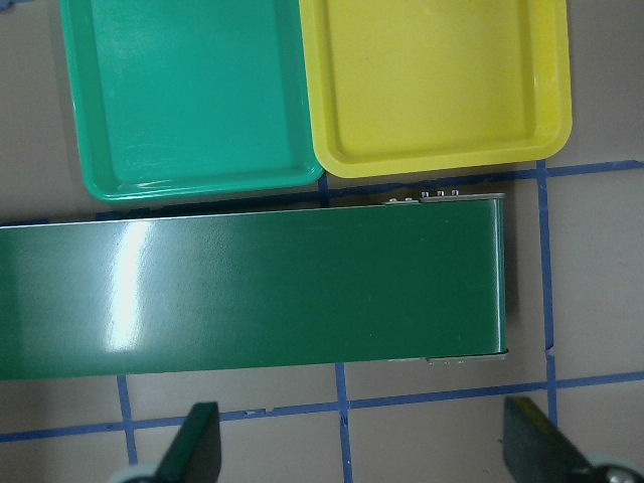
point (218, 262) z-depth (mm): 444
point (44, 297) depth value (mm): 446
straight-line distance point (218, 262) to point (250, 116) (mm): 165
